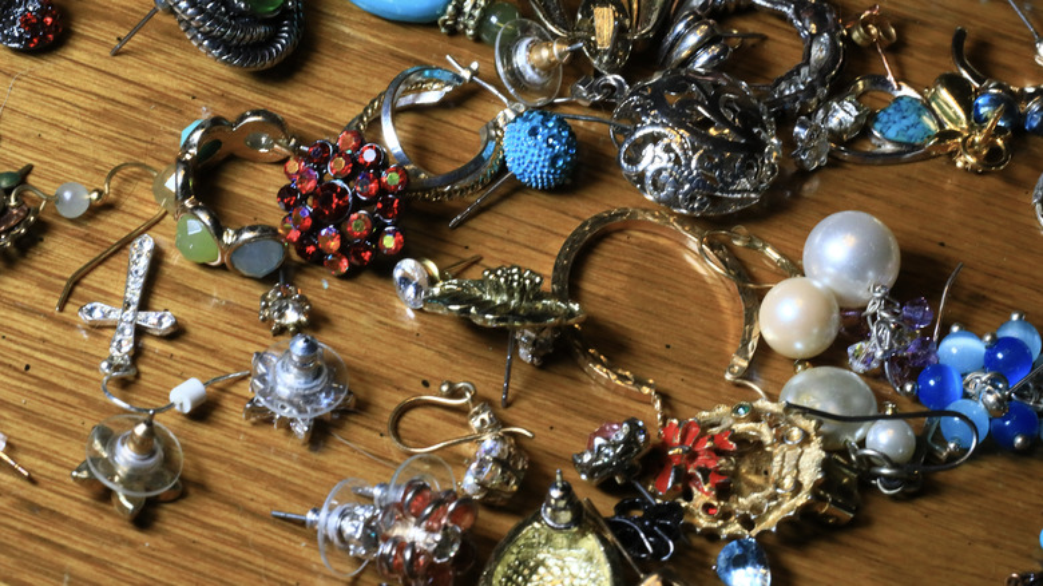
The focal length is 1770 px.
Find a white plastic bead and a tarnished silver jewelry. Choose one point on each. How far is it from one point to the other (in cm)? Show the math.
White plastic bead: at (852, 256), depth ≈ 19.9 cm
Tarnished silver jewelry: at (697, 142), depth ≈ 20.4 cm
Offset across the image ≈ 2.2 cm
Depth offset = 20.4 - 19.9 = 0.5 cm
Total distance = sqrt(offset across the image^2 + depth offset^2) = sqrt(2.2^2 + 0.5^2) = 2.3 cm
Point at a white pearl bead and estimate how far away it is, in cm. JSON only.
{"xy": [832, 402], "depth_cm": 19.3}
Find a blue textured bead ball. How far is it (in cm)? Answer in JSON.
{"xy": [540, 149], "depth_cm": 20.6}
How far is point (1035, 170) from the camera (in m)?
0.222
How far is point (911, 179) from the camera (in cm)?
21.8
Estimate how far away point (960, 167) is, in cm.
22.0
